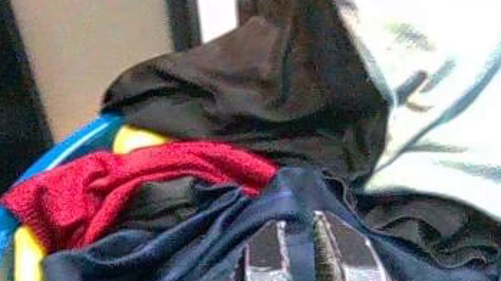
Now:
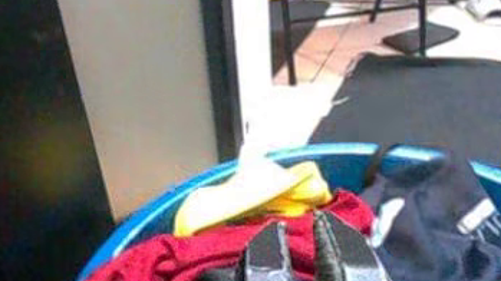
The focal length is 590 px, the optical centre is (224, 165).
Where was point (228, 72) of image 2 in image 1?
[191, 31]
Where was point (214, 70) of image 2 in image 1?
[176, 29]
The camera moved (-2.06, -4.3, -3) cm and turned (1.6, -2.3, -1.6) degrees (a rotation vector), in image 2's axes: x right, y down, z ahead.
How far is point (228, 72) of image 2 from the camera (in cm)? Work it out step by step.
Match in image 1: (191, 31)
Lens distortion: small
Without the rotation = (191, 31) rotated by (-1.6, 2.3, 1.6) degrees = (218, 48)
Shift in y = 48 - 72 = -24 px
Pixels from centre = 48 - 165 = -117 px
Depth = (focal length · move down - pixels from centre · move ahead) / shift = (590 · (-4.3) - (-117) · (-3)) / (-24) = (-2537 - 351) / (-24) = -2888 / (-24) = 120.3 cm
